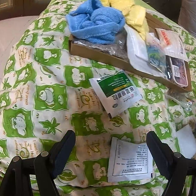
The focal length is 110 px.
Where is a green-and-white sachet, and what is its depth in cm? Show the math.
Position in the image: (116, 94)
Endpoints: (107, 74), (127, 108)
Size in pixels = √((127 - 107)² + (108 - 74)²) = 39 px
Physical size ≈ 6.2 cm
Depth = focal length × physical size / size in pixels = 110 × 6.2 / 39 = 17.5 cm
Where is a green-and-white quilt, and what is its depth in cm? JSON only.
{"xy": [40, 95], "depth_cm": 11.2}
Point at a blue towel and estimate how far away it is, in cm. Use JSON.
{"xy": [96, 25], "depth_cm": 11.2}
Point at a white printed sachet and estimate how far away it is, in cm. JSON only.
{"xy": [129, 163], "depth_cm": 15.0}
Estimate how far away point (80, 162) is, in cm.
12.2
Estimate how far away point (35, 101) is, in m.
0.10
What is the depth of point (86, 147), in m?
0.13
